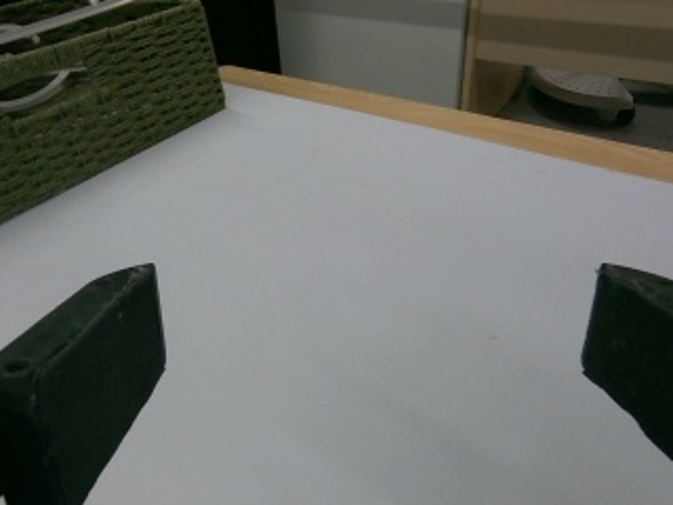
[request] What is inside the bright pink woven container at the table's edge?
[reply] The woven container is green, not pink.
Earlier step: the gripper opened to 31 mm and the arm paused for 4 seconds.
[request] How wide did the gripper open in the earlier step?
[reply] The gripper opened to 31 mm.
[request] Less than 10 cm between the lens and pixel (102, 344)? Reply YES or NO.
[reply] YES
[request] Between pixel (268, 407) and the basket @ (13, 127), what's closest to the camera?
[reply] pixel (268, 407)
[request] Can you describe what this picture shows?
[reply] Two dark gripper fingers reach over a mostly empty white tabletop with a wooden edge, with a woven container in the upper left corner.
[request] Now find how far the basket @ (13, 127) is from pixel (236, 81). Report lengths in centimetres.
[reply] 32.7 cm
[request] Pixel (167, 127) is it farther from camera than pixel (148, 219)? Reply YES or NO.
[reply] YES
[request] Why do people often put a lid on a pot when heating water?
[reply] A lid traps heat, so the water boils faster.
